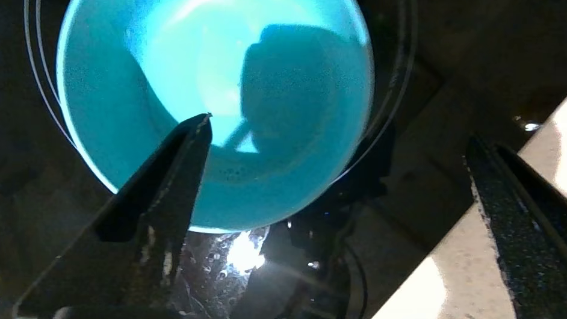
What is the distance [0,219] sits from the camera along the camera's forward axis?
0.680 feet

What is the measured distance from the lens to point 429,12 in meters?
0.19

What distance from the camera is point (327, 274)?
0.684 feet

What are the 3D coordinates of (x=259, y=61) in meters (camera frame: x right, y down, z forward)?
(-0.011, -0.046, 0.183)

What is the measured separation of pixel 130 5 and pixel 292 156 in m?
0.10

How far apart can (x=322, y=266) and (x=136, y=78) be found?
5.18 inches

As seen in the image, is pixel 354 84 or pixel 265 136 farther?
pixel 265 136

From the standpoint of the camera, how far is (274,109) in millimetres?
186

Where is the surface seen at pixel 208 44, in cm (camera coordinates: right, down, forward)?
(-3.5, -5.4, 18.3)

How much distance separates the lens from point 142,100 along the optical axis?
182 mm

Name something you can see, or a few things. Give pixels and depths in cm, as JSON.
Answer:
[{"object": "blue bowl", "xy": [213, 72], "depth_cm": 18.5}]

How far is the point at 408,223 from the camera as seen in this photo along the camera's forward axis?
20.4cm

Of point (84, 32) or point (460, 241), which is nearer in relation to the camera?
point (84, 32)

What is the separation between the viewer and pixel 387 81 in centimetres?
19.2

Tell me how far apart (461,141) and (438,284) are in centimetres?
7.9

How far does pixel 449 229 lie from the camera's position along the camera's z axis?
20.4 centimetres

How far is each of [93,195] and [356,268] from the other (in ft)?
0.46
